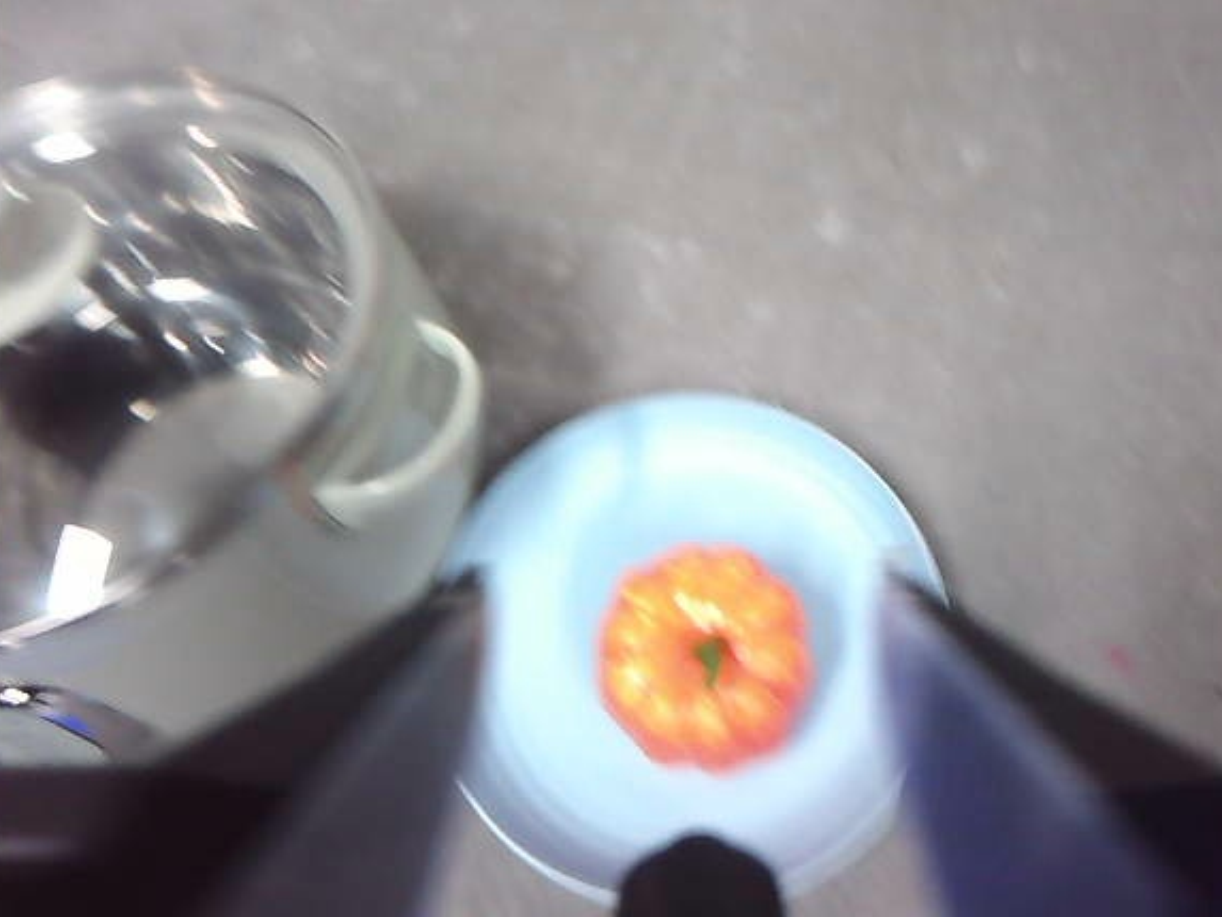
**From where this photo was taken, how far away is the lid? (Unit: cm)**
42.1 cm

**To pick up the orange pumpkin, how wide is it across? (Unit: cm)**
7.2 cm

